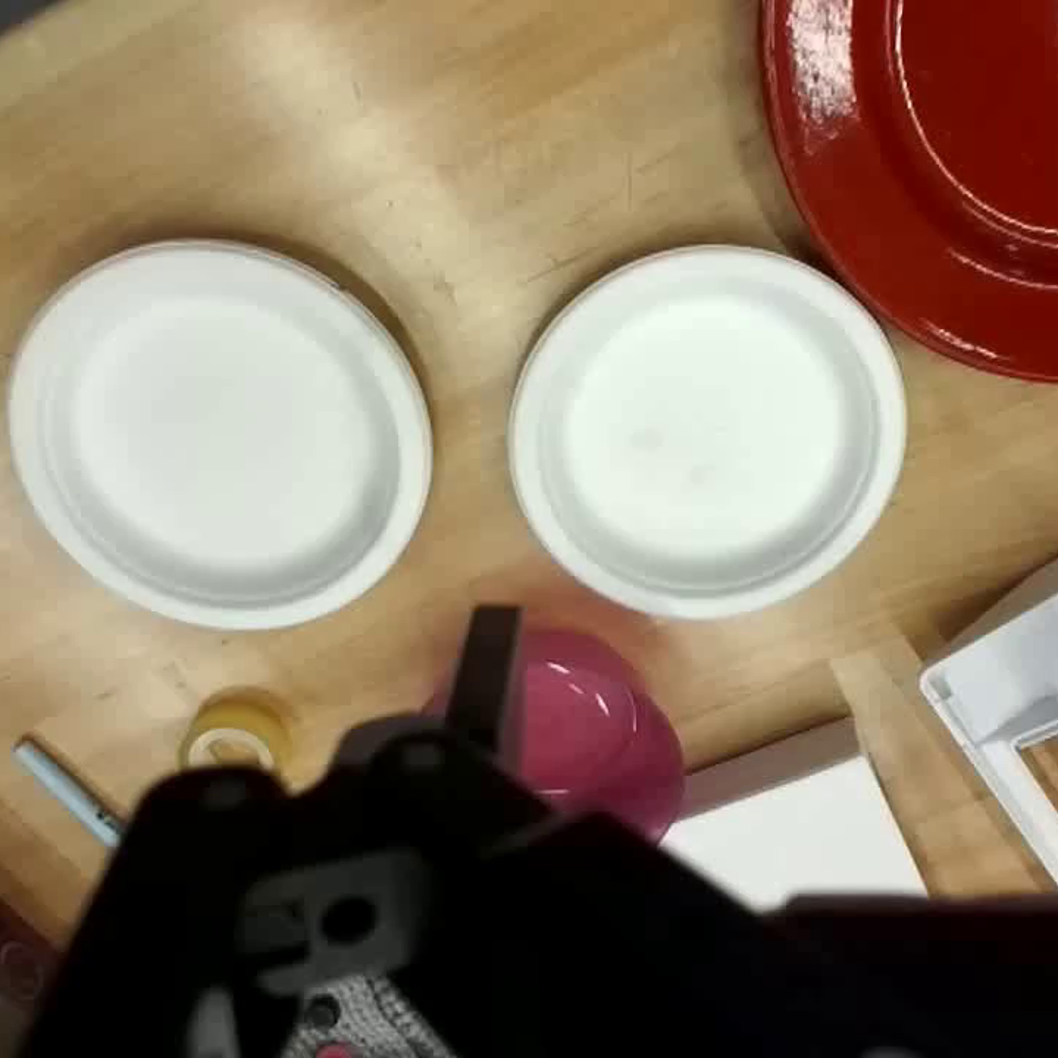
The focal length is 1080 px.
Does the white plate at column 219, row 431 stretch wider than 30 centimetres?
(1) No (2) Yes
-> 1
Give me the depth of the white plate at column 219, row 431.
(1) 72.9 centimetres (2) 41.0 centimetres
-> 2
